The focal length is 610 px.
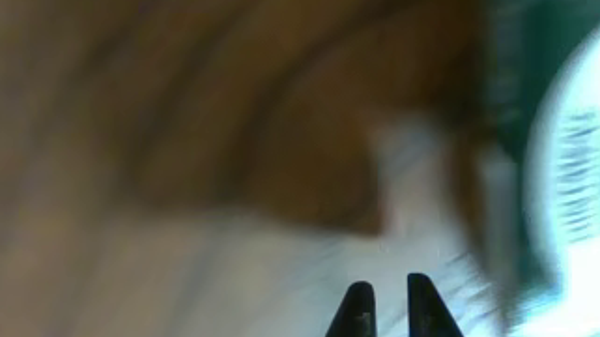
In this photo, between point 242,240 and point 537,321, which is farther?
point 242,240

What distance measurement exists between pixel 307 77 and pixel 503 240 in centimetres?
4.2

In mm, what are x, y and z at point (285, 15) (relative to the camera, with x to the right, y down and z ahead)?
(-2, -26, 102)

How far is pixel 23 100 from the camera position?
112 millimetres

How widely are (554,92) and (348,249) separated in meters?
0.051

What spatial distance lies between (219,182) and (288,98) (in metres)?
0.020

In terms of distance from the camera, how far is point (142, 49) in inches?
4.19

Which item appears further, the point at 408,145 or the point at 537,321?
the point at 408,145

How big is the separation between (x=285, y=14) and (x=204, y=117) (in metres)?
0.023

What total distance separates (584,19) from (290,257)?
6.7 centimetres

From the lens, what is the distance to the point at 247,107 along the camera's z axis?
10.7 cm

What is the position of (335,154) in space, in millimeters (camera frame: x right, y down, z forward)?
(7, -3, 108)

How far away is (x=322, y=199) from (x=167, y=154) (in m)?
0.029

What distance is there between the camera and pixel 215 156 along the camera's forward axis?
0.111 metres

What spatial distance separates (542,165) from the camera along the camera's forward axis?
80mm

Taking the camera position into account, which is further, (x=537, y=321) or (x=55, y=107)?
(x=55, y=107)

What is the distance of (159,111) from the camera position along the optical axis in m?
0.109

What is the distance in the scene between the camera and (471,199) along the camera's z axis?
10.8 cm

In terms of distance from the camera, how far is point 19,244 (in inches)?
4.75

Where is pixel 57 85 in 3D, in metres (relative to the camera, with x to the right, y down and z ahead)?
(-0.042, -0.015, 0.110)

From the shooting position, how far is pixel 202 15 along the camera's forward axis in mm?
103
